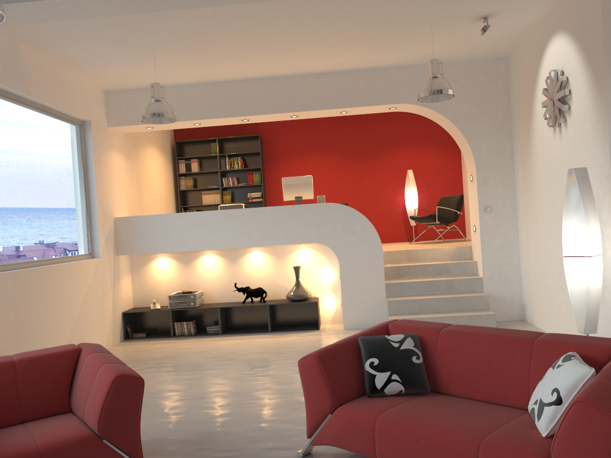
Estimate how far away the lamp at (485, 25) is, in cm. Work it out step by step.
Edge pixels: (488, 17), (483, 35)
Actual size ≈ 19.7 cm
Size in the image = √((488 - 483)² + (35 - 17)²) = 19 px
Focal length ≈ 530 px
Depth = focal length × actual size / size in the image = 530 × 19.7 / 19 = 549.5 cm
